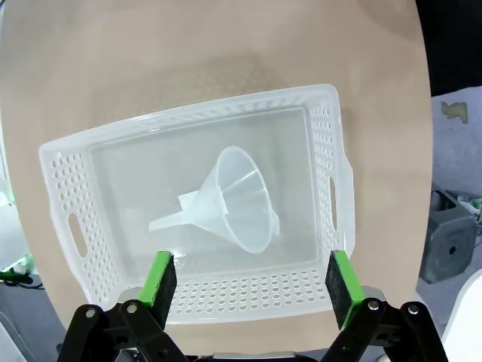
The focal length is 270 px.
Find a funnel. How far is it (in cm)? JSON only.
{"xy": [245, 199], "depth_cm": 30.3}
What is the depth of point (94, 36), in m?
0.261
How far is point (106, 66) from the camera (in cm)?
27.1
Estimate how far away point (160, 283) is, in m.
0.108
